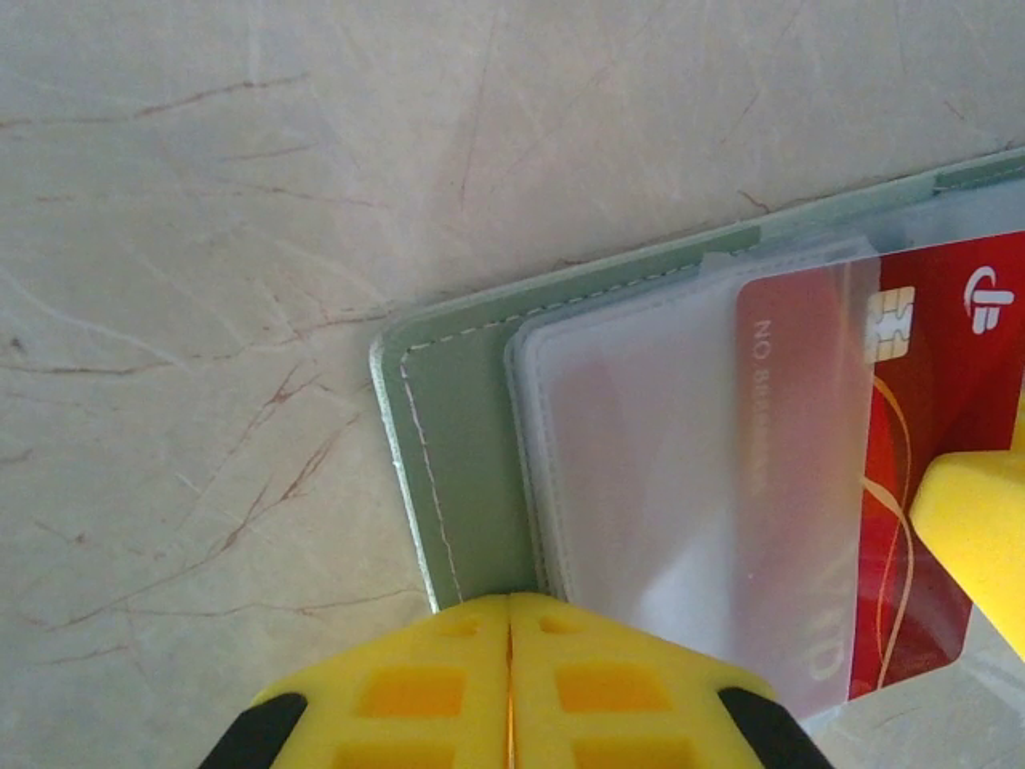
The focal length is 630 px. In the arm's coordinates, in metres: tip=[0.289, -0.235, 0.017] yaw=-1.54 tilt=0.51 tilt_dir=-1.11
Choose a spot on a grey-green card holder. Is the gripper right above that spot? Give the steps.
Grey-green card holder: at (457, 463)
Where the gripper would land: (500, 614)
Offset right in the picture ≈ -0.008 m
Offset up in the picture ≈ 0.027 m
Picture right, in the arm's axes = (cos(yaw), sin(yaw)) = (cos(-1.54), sin(-1.54)) = (0.031, -1.000)
Picture up, in the arm's axes = (-sin(yaw), cos(yaw)) = (1.000, 0.031)
Move = offset right × picture right + offset up × picture up = -0.008 × (0.031, -1.000) + 0.027 × (1.000, 0.031) = (0.027, 0.009) m
New position = tip + move = (0.289, -0.235) + (0.027, 0.009) = (0.316, -0.226) m
Distance to move = √(0.027² + 0.009²) = 0.028 m
Lined up (within 0.02 m)? 0.028 ≥ 0.02, so no
